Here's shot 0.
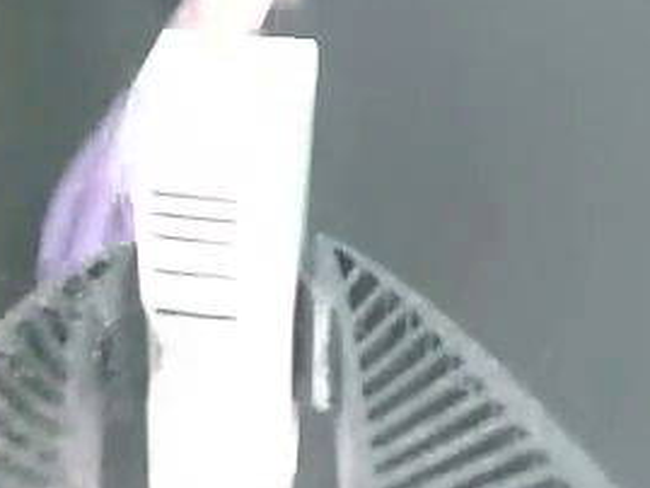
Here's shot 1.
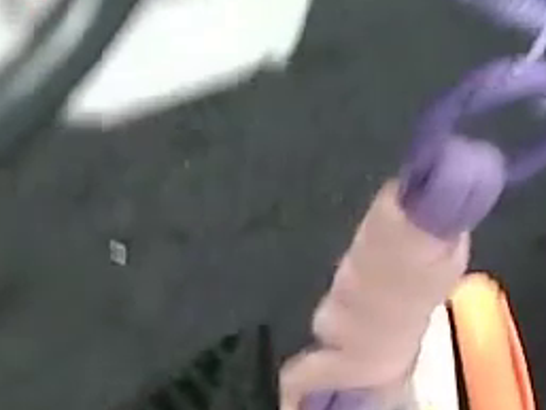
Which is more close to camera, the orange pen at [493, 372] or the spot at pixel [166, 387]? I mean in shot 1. spot at pixel [166, 387]
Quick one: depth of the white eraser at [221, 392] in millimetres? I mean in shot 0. 134
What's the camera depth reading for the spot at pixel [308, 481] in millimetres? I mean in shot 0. 294
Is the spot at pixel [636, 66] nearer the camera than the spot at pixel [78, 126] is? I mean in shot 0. nope
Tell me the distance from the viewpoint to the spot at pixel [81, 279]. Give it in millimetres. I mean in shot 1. 226
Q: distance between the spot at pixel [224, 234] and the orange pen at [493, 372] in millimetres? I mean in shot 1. 72
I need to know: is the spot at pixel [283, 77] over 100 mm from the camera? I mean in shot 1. yep
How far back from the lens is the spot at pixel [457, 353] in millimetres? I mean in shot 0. 115
